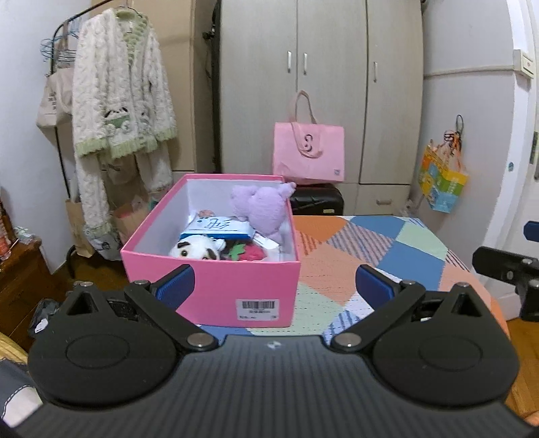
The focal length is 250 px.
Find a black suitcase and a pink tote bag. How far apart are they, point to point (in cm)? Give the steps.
Black suitcase: pixel (320, 199), depth ≈ 105.6 cm
Pink tote bag: pixel (307, 151), depth ≈ 107.5 cm
Offset across the image ≈ 21.9 cm
Depth offset = 107.5 − 105.6 = 1.9 cm
Straight-line distance = √(offset across the image² + depth offset²) = √(21.9² + 1.9²) = 22.0 cm
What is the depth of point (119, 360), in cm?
4.2
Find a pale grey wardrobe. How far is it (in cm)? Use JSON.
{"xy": [356, 55], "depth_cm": 100.0}
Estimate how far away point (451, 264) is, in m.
0.40
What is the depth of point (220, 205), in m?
0.53
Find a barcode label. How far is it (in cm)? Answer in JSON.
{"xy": [249, 309], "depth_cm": 27.7}
